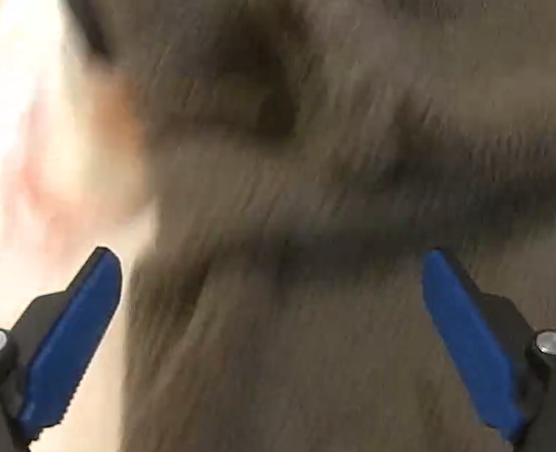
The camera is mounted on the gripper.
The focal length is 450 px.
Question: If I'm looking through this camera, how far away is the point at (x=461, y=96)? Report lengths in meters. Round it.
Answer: ~0.16 meters

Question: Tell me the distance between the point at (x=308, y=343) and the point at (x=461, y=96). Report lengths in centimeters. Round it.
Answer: ~11 centimeters

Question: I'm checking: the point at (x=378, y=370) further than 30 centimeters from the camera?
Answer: no

